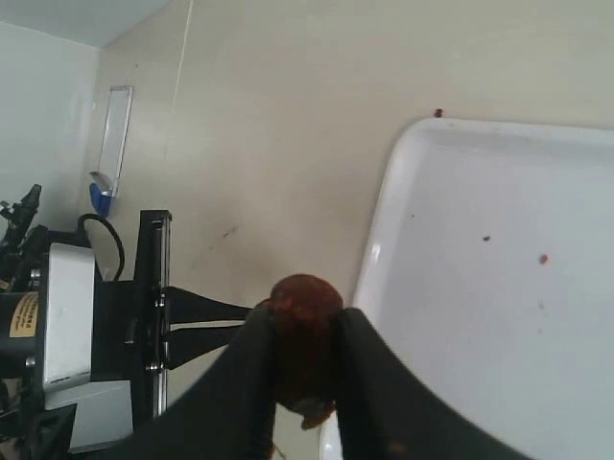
Camera-to-spot at (611,28) range?
Options: 11.0 cm | 43.5 cm | 21.8 cm | 86.8 cm
Answer:
21.8 cm
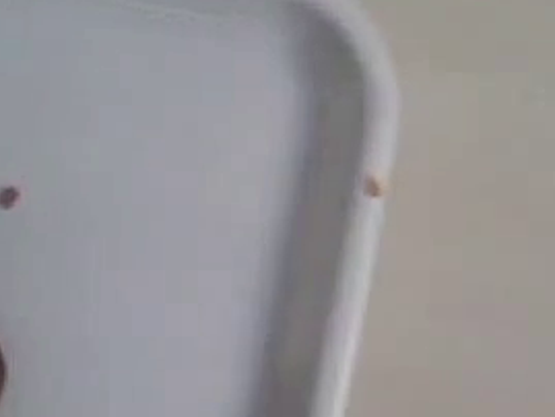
Camera-to-spot at (333,36) range?
Options: 31.3 cm | 21.9 cm
Answer:
21.9 cm
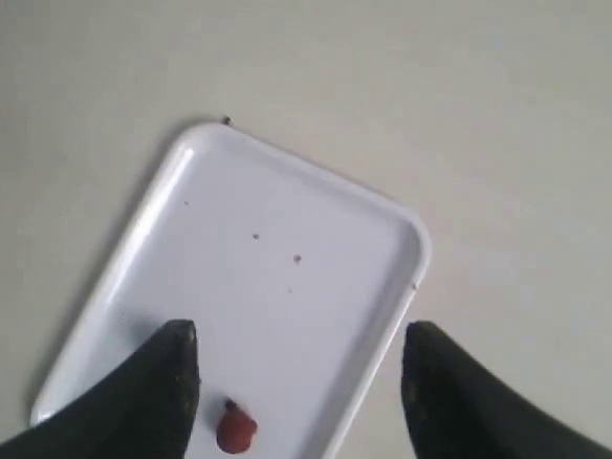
Camera-to-spot at (180,210) range?
Options: 54.1 cm | 36.4 cm
Answer:
36.4 cm
